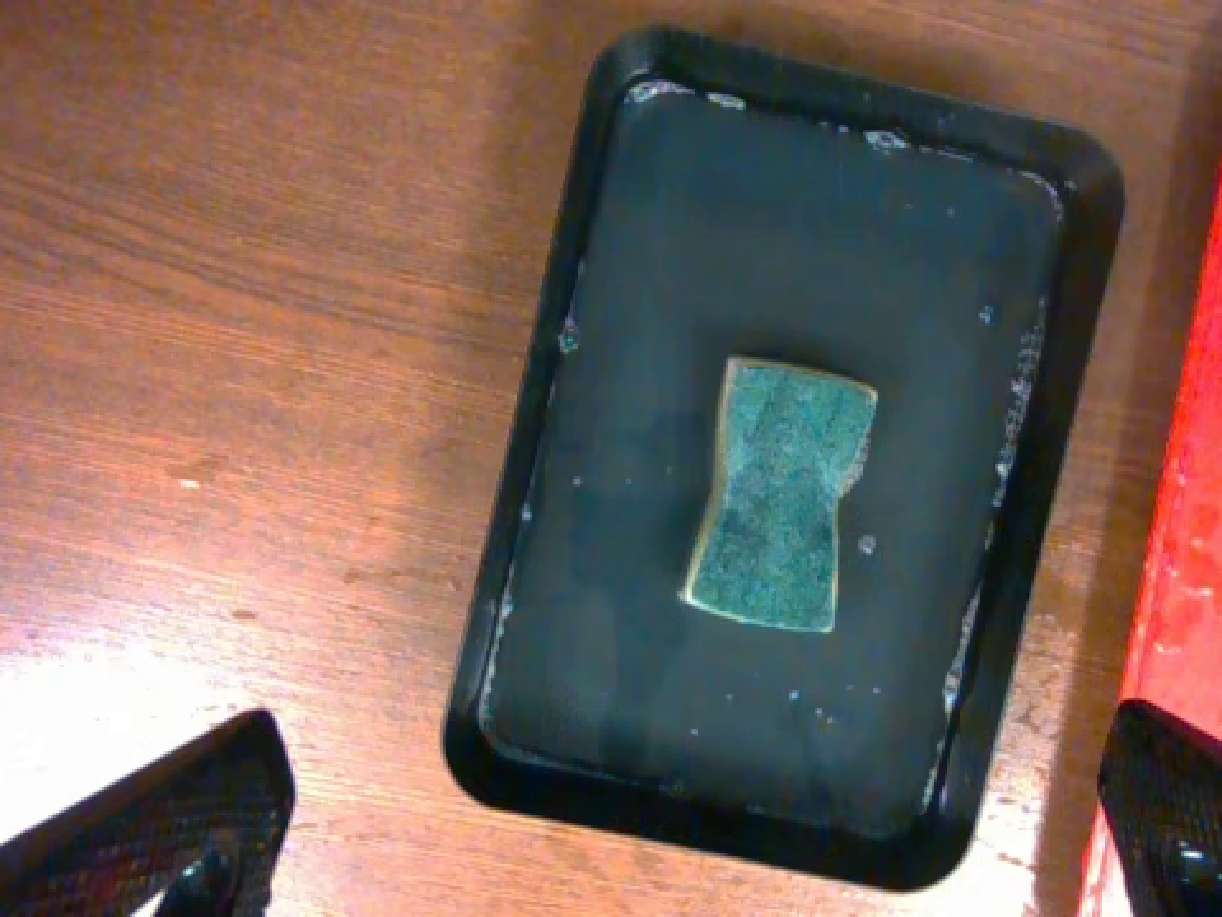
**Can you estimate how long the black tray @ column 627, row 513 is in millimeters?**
292 mm.

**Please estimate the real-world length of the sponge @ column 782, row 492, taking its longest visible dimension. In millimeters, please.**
96 mm.

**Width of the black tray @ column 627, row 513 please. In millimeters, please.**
201 mm.

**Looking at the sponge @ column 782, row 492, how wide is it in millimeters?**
47 mm.

